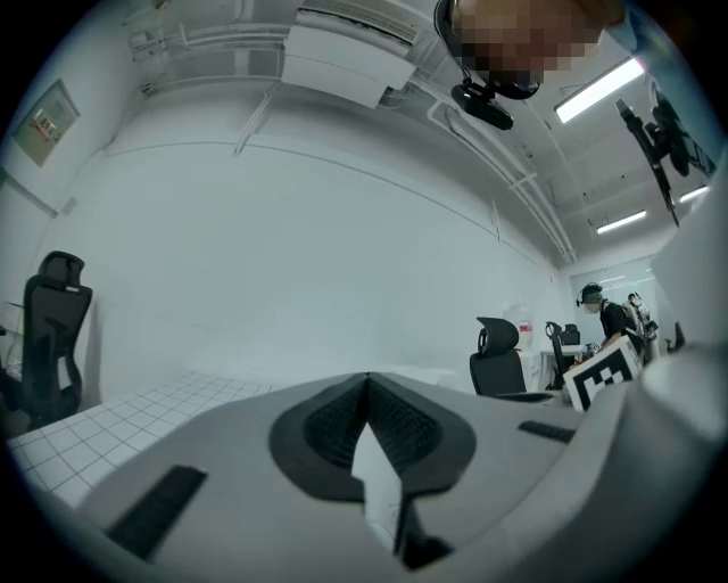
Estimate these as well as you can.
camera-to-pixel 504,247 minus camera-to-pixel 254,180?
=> 890 mm
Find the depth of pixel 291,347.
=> 709 mm
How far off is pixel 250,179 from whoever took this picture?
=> 728 mm
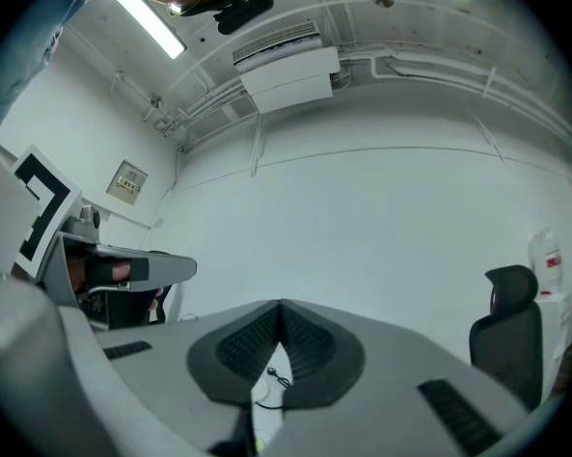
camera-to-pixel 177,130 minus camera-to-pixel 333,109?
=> 251 mm
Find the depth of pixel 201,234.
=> 1236 mm
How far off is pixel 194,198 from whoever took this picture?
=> 1460 mm
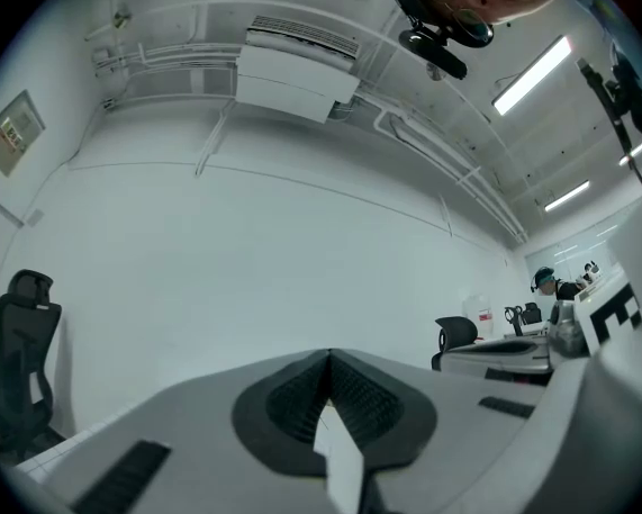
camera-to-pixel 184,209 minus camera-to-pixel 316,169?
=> -448 mm
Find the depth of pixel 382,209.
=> 1329 mm
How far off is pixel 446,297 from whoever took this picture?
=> 1286 mm
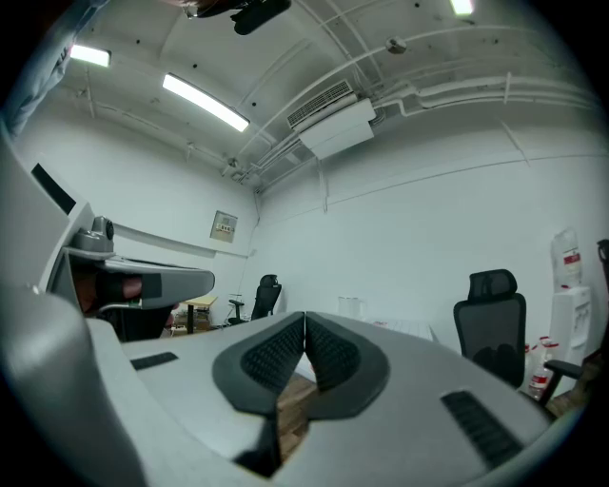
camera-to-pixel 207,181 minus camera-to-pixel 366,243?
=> 669 mm
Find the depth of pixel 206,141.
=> 1525 mm
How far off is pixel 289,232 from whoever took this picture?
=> 1881 mm
